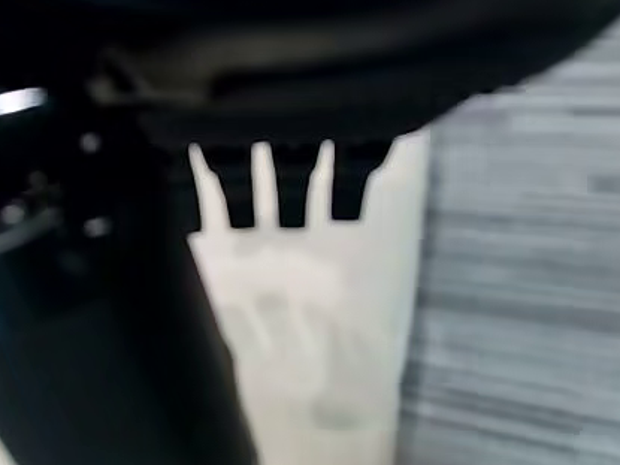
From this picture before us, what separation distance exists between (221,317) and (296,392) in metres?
0.057

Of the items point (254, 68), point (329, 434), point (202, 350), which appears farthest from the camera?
point (329, 434)

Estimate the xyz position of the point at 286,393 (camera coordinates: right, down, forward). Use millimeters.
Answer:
(-13, 85, 237)

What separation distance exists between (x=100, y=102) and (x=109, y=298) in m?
0.027

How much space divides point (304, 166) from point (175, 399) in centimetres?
6.6

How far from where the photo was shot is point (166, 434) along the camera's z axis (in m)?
0.076

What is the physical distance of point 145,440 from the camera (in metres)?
0.074

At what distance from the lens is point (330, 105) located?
0.064 metres

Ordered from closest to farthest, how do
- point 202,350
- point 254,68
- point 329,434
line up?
1. point 254,68
2. point 202,350
3. point 329,434

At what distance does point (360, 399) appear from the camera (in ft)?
0.863

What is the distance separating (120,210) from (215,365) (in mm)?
36

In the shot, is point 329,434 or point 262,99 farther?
point 329,434

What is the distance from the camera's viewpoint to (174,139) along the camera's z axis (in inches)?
2.72

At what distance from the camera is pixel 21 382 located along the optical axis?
2.45 inches

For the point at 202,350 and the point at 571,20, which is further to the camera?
the point at 202,350

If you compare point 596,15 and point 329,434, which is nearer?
point 596,15

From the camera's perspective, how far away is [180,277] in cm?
7.3

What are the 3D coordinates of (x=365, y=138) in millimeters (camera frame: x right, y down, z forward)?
(9, -16, 75)

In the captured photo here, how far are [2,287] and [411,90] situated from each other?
0.197 ft

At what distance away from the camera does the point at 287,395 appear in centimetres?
23.7

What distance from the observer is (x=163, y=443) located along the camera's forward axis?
0.076m

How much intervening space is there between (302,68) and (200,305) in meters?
0.045

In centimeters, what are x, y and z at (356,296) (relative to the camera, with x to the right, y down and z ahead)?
(2.7, 3.8, 26.9)
